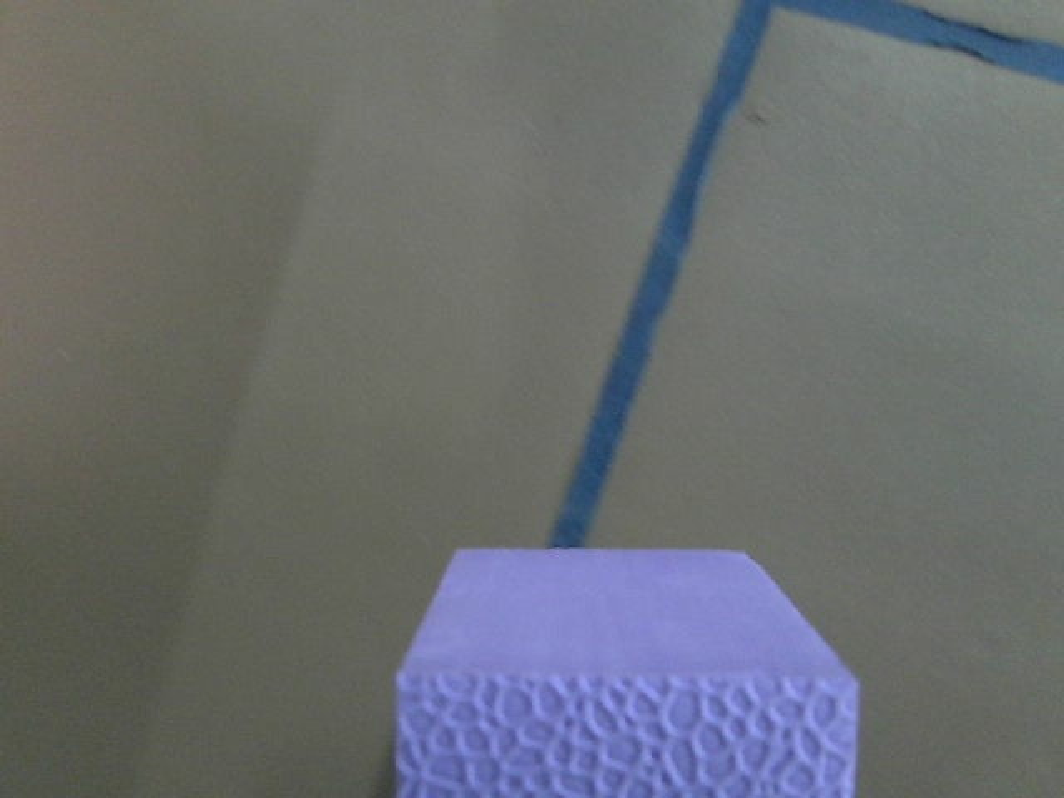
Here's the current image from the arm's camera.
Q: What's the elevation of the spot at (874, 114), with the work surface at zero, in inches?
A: It's 0.0 inches up.
